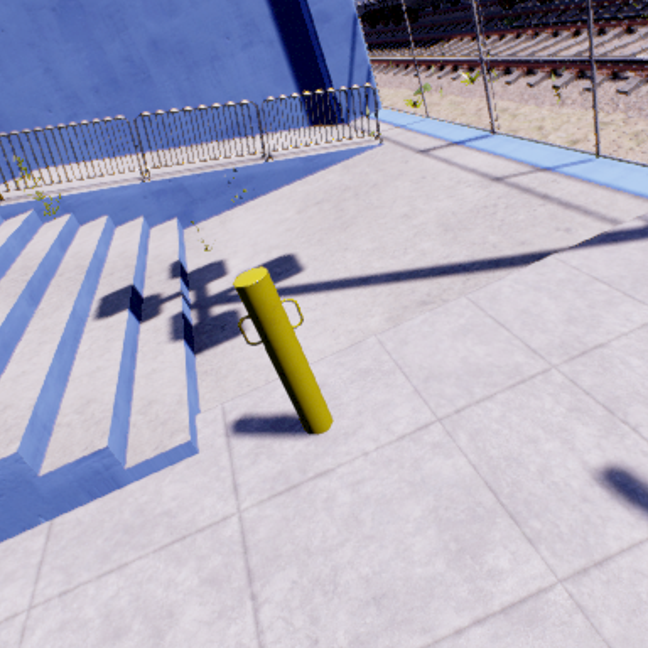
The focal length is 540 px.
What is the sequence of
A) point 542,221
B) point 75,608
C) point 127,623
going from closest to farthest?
point 127,623, point 75,608, point 542,221

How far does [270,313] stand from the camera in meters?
3.19

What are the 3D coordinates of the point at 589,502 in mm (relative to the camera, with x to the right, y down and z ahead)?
(1289, 867, 2548)

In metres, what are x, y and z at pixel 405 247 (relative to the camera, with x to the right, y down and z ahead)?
(0.90, -0.82, 5.95)

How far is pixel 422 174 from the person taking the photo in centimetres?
780

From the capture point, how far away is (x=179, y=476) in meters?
3.77

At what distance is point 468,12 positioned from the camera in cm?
2243

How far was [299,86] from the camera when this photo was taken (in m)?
12.5

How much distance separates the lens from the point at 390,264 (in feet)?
18.8

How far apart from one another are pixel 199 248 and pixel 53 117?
5.77 m

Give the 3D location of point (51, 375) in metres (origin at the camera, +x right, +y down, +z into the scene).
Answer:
(-2.29, 0.44, 4.55)

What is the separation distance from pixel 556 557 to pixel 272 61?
12080 millimetres

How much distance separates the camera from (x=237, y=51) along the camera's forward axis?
39.1 ft

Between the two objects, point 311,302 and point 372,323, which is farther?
point 311,302

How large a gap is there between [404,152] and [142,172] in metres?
4.38

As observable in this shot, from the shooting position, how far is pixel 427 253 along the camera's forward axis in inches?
222

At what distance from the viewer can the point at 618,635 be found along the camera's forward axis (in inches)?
79.8

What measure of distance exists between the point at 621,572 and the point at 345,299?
359cm

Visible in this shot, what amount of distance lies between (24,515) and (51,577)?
0.64 metres

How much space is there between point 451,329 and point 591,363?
1087 mm

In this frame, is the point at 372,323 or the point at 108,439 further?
the point at 372,323

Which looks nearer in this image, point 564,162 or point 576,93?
point 564,162

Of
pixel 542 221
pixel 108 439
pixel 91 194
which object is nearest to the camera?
pixel 108 439
